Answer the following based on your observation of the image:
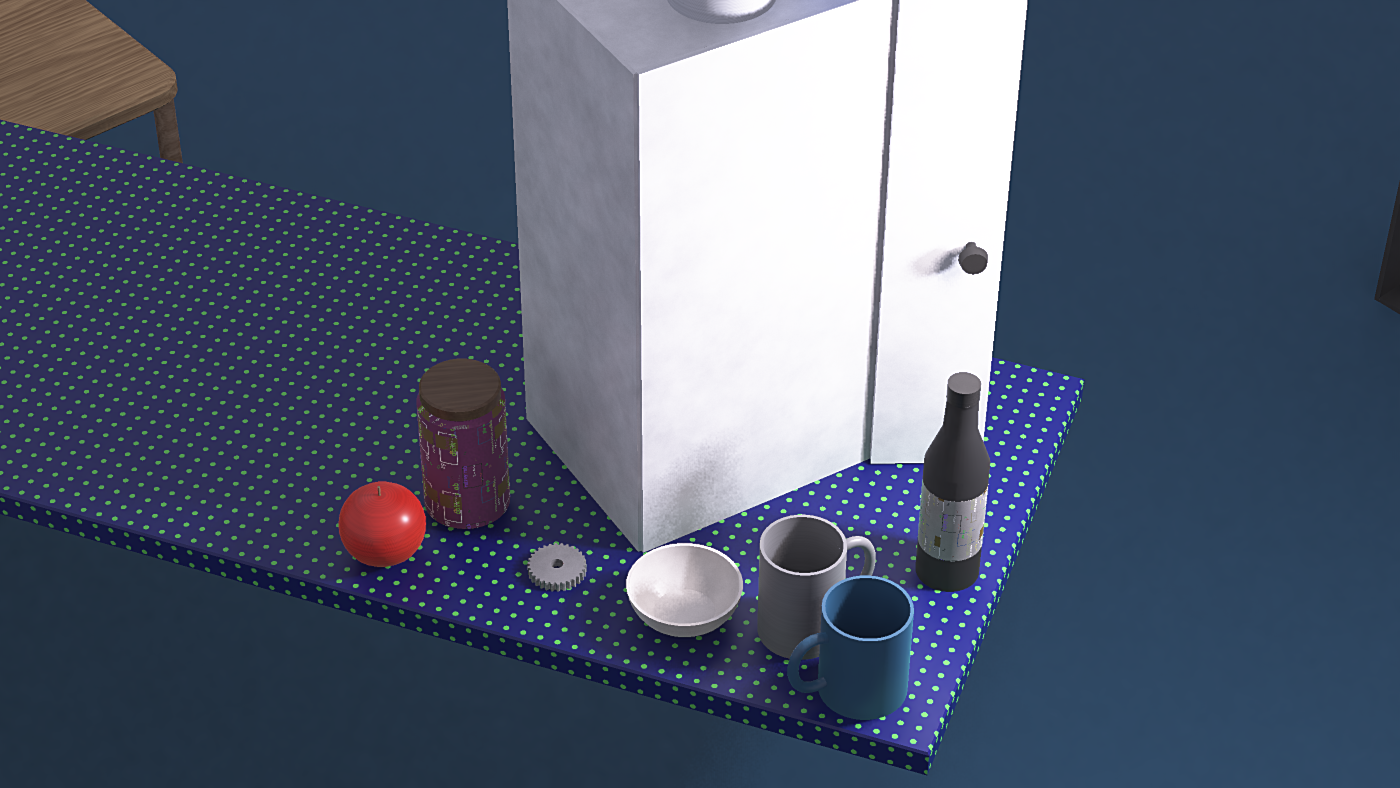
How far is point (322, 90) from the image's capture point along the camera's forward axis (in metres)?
4.350

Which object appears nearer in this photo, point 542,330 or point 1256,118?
point 542,330

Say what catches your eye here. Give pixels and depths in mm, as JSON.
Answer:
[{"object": "mug", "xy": [800, 578], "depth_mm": 2440}]

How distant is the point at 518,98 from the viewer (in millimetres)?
2487

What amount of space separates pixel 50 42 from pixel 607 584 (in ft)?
4.744

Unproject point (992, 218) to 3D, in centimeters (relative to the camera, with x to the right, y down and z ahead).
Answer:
(26.5, -15.9, 251.0)

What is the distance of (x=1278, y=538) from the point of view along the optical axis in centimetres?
359.9

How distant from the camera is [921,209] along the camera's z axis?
250.0 cm

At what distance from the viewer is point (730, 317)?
2.485 m

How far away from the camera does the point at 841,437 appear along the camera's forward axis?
2670 mm

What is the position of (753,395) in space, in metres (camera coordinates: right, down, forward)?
(0.050, 0.001, 2.565)

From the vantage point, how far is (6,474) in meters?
2.687

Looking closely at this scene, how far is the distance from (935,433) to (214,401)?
2.364 feet

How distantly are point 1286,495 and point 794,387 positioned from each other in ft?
4.202

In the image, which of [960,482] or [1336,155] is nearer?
[960,482]

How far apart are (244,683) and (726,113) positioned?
4.413 feet

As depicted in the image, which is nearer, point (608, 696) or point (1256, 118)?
point (608, 696)

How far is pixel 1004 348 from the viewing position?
3885 mm
